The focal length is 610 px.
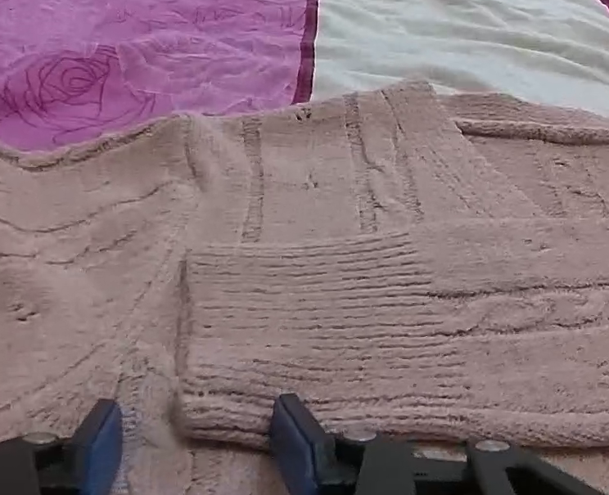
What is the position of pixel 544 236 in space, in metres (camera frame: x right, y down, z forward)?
(0.101, -0.005, 0.240)

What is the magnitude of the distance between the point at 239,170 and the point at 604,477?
18.8 centimetres

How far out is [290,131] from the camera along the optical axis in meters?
0.289

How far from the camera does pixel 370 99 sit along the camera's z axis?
0.302 meters

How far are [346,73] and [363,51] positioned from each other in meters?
0.038

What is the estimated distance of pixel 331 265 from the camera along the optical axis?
0.722 ft

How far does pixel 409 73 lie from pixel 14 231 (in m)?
0.244

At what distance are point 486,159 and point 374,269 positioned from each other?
10.5cm

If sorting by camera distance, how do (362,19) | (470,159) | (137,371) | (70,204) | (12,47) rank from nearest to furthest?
(137,371) < (70,204) < (470,159) < (12,47) < (362,19)

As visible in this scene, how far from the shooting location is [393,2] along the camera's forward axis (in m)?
0.459

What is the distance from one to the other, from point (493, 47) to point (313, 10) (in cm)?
13.9

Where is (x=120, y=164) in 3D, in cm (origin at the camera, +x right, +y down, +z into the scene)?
(-8.3, -3.8, 26.7)

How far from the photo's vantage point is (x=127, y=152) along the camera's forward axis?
27.1cm

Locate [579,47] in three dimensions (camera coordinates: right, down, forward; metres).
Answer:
(0.207, -0.144, 0.398)

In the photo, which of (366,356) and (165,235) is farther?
(165,235)

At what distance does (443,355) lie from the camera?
19.1cm

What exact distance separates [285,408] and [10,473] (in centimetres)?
6.8

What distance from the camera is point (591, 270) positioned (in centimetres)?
22.7

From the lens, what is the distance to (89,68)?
0.332 meters

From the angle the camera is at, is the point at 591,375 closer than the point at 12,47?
Yes

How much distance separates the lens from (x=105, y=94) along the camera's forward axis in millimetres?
328

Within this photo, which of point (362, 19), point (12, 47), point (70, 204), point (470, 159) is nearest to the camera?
point (70, 204)

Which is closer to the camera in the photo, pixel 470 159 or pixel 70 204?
pixel 70 204
